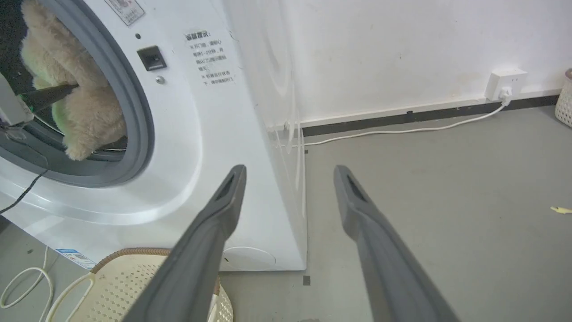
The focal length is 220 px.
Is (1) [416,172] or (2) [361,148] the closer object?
(1) [416,172]

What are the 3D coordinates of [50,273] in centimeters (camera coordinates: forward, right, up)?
(63.6, -71.8, -35.1)

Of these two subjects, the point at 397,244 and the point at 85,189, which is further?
the point at 85,189

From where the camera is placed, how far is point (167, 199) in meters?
0.364

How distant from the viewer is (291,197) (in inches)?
14.11

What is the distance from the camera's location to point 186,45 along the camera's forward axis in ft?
0.629

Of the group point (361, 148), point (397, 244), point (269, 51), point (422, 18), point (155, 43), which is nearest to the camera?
point (397, 244)

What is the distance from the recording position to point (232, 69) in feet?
0.664

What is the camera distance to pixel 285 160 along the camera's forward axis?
33.9 cm

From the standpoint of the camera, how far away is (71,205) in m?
0.406

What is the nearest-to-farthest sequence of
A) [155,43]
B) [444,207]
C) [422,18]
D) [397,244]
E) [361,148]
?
[397,244] → [155,43] → [444,207] → [422,18] → [361,148]

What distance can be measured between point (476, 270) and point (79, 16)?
28.53 inches

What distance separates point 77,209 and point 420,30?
942 mm

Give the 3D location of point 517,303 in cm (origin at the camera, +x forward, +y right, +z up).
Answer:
(36.8, 42.7, -26.4)

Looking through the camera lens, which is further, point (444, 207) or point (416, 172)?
point (416, 172)

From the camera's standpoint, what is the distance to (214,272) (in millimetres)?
70

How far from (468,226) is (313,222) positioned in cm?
36.4

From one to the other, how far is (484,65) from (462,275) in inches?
25.46

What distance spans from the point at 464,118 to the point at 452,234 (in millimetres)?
476

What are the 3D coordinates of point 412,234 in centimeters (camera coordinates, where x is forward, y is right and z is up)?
(51.3, 30.6, -17.7)

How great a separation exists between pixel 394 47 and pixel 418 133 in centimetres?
30.3

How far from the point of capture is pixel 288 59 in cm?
58.3

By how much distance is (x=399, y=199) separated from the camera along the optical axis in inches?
23.22
